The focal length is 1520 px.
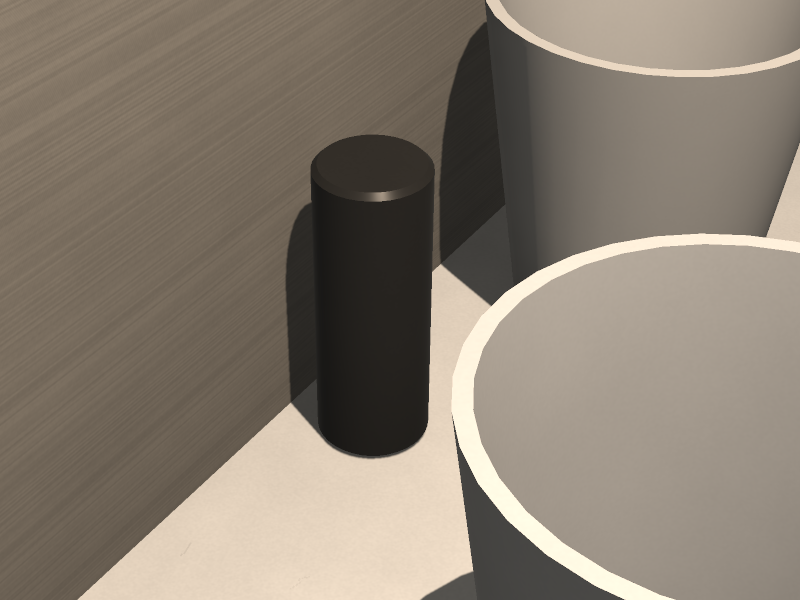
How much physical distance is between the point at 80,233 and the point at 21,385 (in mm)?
29

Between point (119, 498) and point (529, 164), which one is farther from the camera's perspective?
point (529, 164)

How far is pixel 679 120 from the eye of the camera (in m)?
0.312

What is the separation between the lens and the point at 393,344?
323mm

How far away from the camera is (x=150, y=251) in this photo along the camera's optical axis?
289 millimetres

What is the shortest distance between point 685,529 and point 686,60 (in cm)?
15.1

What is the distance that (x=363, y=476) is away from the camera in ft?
1.105

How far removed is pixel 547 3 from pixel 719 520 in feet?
0.493

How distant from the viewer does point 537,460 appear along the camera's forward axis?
0.804 ft

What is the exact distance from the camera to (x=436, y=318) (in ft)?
1.260

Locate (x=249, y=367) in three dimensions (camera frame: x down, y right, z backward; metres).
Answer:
(0.015, -0.033, -0.335)

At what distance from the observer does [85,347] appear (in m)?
0.281

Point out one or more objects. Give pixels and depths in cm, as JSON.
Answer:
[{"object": "cylinder", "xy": [372, 291], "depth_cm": 31.4}]

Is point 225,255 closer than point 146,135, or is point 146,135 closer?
point 146,135

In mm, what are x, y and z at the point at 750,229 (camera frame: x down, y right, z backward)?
(-16, 79, -344)

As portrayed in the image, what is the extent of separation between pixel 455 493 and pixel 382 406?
0.025 m

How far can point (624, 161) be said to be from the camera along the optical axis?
0.322 m

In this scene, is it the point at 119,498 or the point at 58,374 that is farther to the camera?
the point at 119,498
